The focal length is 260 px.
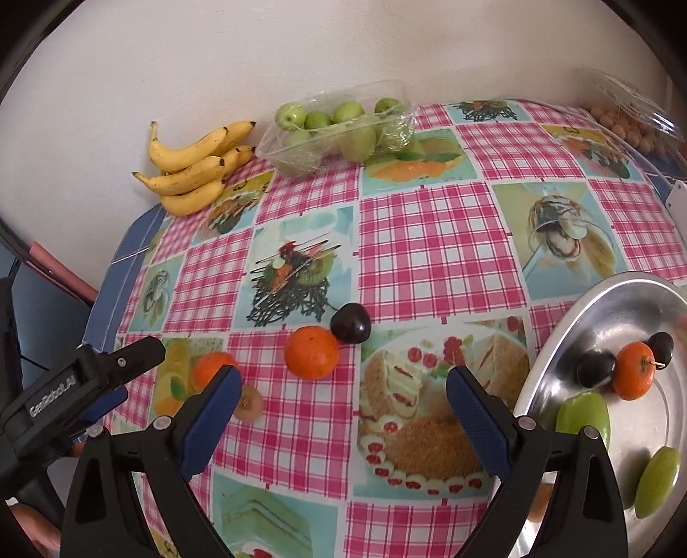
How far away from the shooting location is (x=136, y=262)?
0.40 m

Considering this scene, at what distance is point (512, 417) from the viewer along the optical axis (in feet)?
0.22

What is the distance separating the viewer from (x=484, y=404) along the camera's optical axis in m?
0.08

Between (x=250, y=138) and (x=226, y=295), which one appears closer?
(x=226, y=295)

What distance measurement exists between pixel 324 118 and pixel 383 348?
0.30 metres

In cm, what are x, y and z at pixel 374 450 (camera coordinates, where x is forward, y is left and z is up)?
(14.1, -2.0, -9.6)

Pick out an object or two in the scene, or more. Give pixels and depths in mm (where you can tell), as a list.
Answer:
- dark plum [351,323]: 166 mm
- metal bowl [601,309]
- small brown kiwi [250,401]: 164 mm

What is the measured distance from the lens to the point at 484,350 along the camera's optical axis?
0.14m

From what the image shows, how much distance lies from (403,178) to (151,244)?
0.45 meters

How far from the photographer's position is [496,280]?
16.1cm

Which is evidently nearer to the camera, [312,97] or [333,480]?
[333,480]

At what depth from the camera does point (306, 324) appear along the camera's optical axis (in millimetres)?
198

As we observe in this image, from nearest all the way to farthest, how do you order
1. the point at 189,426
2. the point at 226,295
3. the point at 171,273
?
the point at 189,426 → the point at 226,295 → the point at 171,273

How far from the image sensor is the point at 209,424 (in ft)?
0.25

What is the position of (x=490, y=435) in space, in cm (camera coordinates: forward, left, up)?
(6.7, -4.9, -4.6)

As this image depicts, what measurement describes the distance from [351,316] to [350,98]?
304mm

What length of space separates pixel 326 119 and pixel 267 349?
294mm

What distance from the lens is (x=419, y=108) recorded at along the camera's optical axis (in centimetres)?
29.1
